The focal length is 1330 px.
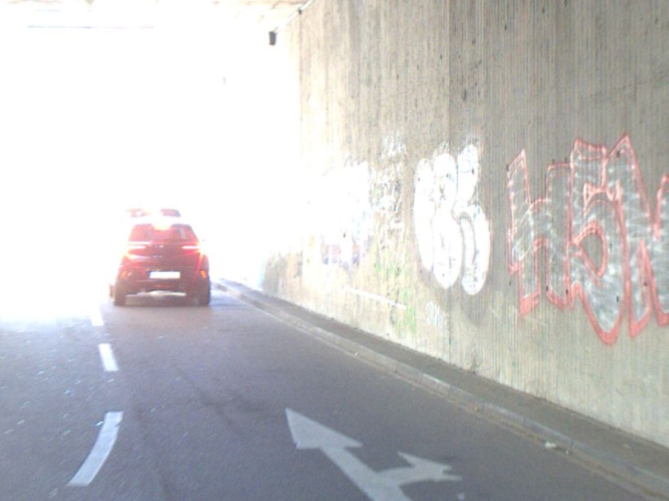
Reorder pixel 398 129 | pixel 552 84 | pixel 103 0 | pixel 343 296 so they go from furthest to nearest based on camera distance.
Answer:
pixel 103 0 → pixel 343 296 → pixel 398 129 → pixel 552 84

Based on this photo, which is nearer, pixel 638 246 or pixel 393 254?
pixel 638 246

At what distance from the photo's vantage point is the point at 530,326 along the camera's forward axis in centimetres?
1154

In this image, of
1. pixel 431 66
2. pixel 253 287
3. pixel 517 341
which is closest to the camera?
pixel 517 341

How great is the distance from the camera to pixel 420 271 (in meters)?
15.3

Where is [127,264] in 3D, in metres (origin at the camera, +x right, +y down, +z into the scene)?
(-3.71, 0.24, 23.88)

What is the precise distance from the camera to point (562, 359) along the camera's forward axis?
10877 millimetres

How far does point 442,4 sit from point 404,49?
167 centimetres

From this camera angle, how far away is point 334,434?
33.8 feet

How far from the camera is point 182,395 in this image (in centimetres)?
1249

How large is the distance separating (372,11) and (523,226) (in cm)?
651

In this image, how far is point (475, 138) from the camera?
13.1 meters

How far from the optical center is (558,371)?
35.7 ft

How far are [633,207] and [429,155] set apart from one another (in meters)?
5.44

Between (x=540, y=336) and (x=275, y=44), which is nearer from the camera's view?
(x=540, y=336)

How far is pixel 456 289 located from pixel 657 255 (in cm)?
477

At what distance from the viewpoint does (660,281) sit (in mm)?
9054

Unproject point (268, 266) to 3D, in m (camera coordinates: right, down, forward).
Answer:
(-1.31, 0.31, 26.53)

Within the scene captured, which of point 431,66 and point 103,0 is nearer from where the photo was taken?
point 431,66

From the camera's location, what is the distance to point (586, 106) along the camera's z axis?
10.3m

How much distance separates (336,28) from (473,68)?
22.8 ft

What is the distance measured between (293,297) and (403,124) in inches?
329

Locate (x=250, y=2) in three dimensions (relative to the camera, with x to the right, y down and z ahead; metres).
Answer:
(-1.36, -3.83, 21.41)
